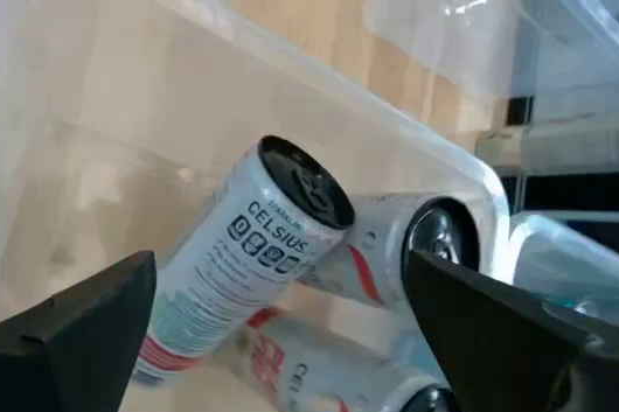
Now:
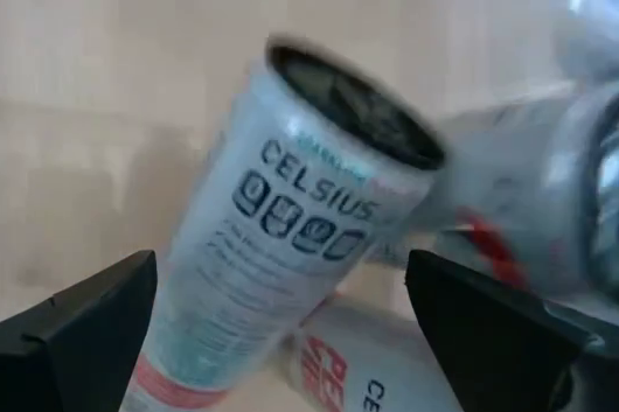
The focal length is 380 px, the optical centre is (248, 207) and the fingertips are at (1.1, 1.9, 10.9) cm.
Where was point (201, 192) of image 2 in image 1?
[206, 220]
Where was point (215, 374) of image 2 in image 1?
[191, 343]
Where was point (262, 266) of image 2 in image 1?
[238, 271]
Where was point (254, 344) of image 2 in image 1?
[222, 324]
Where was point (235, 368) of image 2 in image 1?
[206, 340]
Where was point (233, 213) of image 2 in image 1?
[226, 237]
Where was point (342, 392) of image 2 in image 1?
[278, 372]
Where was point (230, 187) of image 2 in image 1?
[227, 222]
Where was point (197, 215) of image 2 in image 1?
[201, 234]
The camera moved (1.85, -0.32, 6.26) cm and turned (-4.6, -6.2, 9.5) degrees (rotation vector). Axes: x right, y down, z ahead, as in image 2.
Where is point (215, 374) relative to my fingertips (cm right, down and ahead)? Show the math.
Same point in image 1: (191, 343)
Lens distortion: small
Without the rotation = (191, 343) rotated by (4.6, 6.2, -9.5) degrees = (253, 313)
Shift in y = 313 - 374 = -61 px
Pixels from centre = 313 - 207 = 106 px
Depth = (focal length * move down - pixels from centre * move ahead) / shift = (380 * (-0.32) - 106 * 6.26) / (-61) = (-121.6 - 663.56) / (-61) = -785.16 / (-61) = 12.9 cm
Right of the camera = (x - centre x) * depth / focal length = (215 - 248) * 12.9 / 380 = -1.1 cm
Down from the camera = (y - centre y) * depth / focal length = (374 - 207) * 12.9 / 380 = 5.7 cm
From the fingertips = (right, down, depth) - fingertips = (-1.1, 5.7, 12.9) - (1.1, 1.9, 10.9) = (-2.2, 3.8, 2.0) cm
Would the fingertips close on that exact spot? no
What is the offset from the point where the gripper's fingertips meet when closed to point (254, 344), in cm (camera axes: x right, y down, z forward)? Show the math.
Same point in image 1: (222, 324)
Lens distortion: small
Without the rotation = (222, 324) rotated by (4.6, 6.2, -9.5) degrees = (280, 291)
Shift in y = 291 - 344 = -53 px
Pixels from centre = 291 - 207 = 84 px
Depth = (focal length * move down - pixels from centre * move ahead) / shift = (380 * (-0.32) - 84 * 6.26) / (-53) = (-121.6 - 525.84) / (-53) = -647.44 / (-53) = 12.2 cm
Right of the camera = (x - centre x) * depth / focal length = (254 - 248) * 12.2 / 380 = 0.2 cm
Down from the camera = (y - centre y) * depth / focal length = (344 - 207) * 12.2 / 380 = 4.4 cm
From the fingertips = (right, down, depth) - fingertips = (0.2, 4.4, 12.2) - (1.1, 1.9, 10.9) = (-0.9, 2.5, 1.3) cm
Would the fingertips close on that exact spot? no
